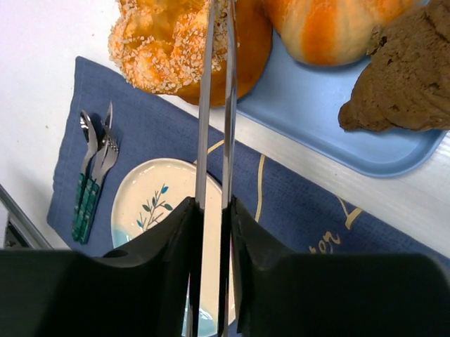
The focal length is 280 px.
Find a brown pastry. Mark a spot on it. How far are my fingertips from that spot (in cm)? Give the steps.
Where the fingertips would meet: pixel (213, 203), depth ~ 14.9 cm
Brown pastry: pixel (402, 89), depth ~ 15.1 cm
Forward = object depth - fingertip depth = 15.1 - 14.9 = 0.2 cm
Right of the fingertips ~ 10.4 cm
Down from the fingertips ~ -6.3 cm
Distance = sqrt(forward**2 + right**2 + down**2) = sqrt(0.2**2 + 10.4**2 + (-6.3)**2) = 12.2 cm
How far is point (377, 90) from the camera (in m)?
0.17
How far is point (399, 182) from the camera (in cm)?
20.2
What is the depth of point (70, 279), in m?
0.04
